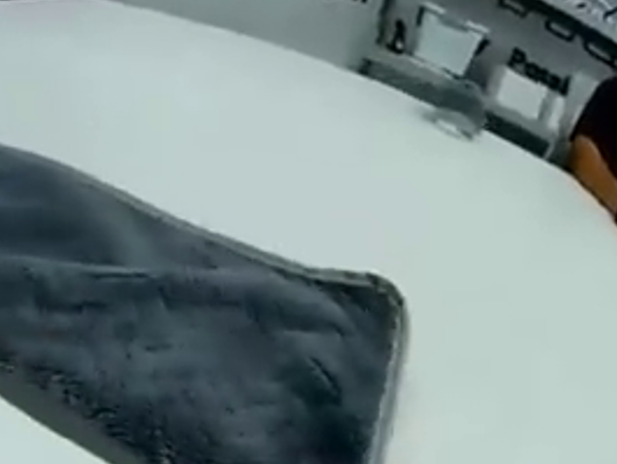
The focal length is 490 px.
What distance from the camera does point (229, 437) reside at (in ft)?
0.571

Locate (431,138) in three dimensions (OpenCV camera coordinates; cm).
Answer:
(19.8, -14.8, 75.4)

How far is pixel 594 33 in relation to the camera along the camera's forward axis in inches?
83.58

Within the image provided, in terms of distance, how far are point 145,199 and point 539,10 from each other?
249.5cm

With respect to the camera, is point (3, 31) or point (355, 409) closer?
point (355, 409)

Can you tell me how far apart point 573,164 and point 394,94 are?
1.540ft

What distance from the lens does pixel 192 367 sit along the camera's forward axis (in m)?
0.195

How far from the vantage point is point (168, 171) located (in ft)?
1.285

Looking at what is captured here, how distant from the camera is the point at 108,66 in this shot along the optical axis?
58.3 cm

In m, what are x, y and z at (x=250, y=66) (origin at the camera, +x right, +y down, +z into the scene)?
(-0.094, -0.279, 0.788)

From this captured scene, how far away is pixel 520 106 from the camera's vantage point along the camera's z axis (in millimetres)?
2053

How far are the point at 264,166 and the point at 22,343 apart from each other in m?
0.311

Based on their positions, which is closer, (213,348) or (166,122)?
(213,348)

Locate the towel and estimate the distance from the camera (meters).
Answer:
(68,297), 0.201 meters

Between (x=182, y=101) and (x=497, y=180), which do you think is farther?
(x=497, y=180)

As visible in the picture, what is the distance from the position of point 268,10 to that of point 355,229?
2.403 meters

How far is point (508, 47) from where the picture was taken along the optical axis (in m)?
2.236

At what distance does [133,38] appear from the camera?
0.757m
